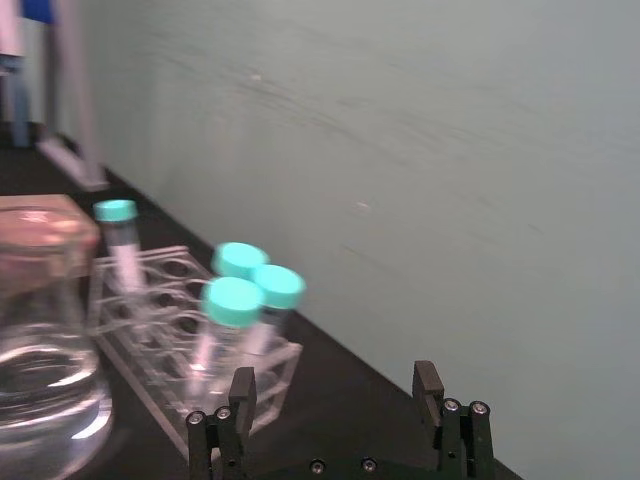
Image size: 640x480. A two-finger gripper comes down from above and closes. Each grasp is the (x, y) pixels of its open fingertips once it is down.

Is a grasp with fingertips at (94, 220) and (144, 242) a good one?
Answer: Yes

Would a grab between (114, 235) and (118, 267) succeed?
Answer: No

